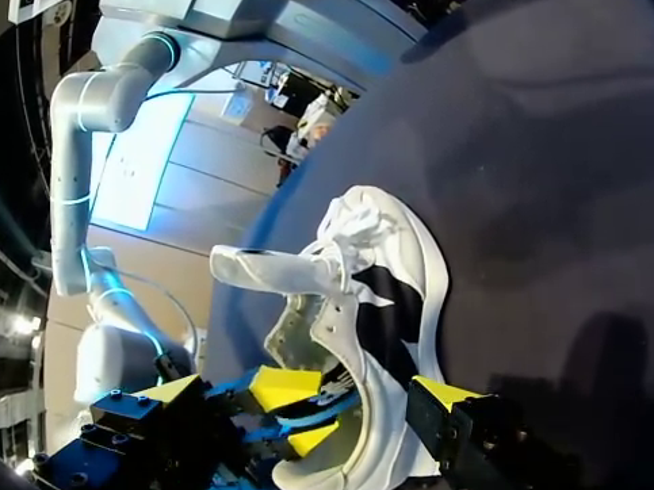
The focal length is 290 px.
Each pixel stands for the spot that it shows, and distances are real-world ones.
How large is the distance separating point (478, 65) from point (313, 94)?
246.5 cm

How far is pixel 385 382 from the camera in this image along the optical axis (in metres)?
0.160

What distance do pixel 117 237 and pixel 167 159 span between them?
735 millimetres

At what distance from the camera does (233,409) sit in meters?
0.157

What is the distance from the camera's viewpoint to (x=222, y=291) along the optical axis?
89.6cm

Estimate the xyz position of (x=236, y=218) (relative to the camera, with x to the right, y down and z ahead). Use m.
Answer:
(-0.816, -0.249, 2.501)

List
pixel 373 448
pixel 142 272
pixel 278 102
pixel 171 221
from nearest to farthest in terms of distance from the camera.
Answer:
pixel 373 448, pixel 142 272, pixel 171 221, pixel 278 102

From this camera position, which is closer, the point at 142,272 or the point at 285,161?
the point at 142,272

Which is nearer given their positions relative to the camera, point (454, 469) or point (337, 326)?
point (454, 469)

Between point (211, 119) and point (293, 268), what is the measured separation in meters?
3.035

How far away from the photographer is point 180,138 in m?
2.389

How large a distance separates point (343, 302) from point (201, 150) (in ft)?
9.119

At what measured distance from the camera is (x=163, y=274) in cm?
193.9

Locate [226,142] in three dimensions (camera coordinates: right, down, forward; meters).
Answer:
(-1.003, -1.069, 2.682)

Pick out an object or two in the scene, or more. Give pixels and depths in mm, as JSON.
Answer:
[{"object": "tongue", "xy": [263, 268], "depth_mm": 164}]

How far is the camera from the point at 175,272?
1.994 meters

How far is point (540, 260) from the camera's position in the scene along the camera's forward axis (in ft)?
0.529

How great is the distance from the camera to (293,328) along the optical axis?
20.9cm
